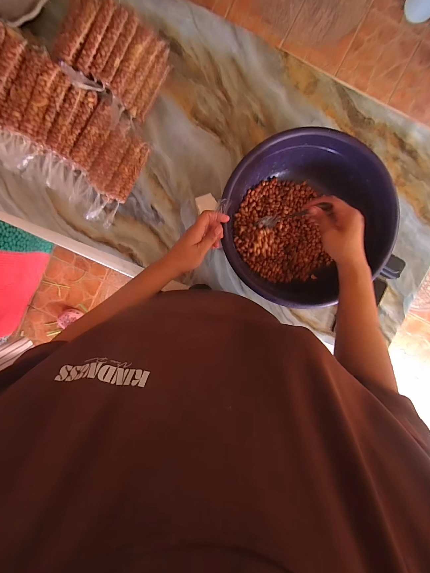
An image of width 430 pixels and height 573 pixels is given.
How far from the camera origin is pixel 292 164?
535mm

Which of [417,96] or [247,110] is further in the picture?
[417,96]

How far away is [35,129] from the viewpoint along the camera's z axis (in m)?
0.444

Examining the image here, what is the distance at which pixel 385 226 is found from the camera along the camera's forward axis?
46.9cm

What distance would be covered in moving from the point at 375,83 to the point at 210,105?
3.801 ft

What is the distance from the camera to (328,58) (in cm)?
114.5

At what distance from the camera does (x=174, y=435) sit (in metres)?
0.159

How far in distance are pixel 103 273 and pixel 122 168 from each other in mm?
873

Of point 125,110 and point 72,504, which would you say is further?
point 125,110

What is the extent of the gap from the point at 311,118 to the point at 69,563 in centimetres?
72.1

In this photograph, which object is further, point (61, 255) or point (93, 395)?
point (61, 255)

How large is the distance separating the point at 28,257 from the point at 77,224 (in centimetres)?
72.8

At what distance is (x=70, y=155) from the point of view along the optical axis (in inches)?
18.99

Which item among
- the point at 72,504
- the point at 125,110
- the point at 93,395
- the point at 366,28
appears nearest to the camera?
the point at 72,504

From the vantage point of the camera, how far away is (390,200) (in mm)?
455

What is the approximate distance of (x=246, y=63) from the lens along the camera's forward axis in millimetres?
527

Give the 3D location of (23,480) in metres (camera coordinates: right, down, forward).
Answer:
(-0.103, 0.105, 0.131)

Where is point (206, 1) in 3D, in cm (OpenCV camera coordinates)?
(-4.1, -128.6, 110.4)

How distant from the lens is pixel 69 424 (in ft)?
0.512

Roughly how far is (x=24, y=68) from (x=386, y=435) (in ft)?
2.399

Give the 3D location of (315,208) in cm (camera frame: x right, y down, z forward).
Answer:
(16.5, -12.8, 40.2)

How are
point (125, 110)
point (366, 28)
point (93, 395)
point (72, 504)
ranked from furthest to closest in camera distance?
1. point (366, 28)
2. point (125, 110)
3. point (93, 395)
4. point (72, 504)

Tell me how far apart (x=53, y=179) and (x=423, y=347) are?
1.795 meters
